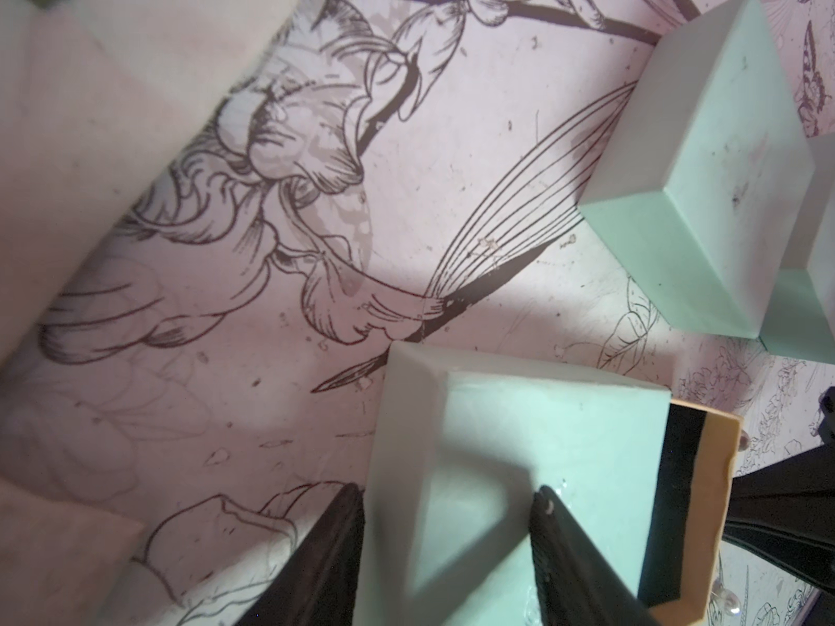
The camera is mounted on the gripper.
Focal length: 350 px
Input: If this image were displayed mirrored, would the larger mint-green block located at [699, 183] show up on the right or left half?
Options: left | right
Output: left
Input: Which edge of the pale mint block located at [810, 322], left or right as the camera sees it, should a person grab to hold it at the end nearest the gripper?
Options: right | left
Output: left
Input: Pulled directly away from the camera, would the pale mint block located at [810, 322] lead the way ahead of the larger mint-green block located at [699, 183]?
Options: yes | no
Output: yes
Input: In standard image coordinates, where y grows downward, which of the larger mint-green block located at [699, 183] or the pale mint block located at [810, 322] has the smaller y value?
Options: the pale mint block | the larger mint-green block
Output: the larger mint-green block
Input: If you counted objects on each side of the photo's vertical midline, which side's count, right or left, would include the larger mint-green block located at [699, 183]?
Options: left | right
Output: right
